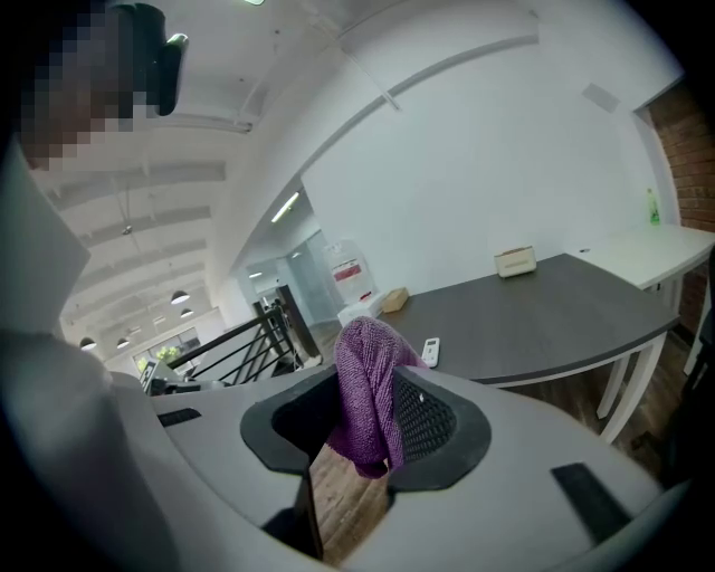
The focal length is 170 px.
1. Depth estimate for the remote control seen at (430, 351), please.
49.4 centimetres
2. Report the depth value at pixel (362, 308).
107.7 centimetres
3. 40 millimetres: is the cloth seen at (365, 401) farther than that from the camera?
Yes
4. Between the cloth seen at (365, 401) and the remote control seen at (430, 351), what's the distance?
48.0 centimetres
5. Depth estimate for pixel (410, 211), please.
101.4 centimetres
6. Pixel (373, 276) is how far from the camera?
131.4 centimetres
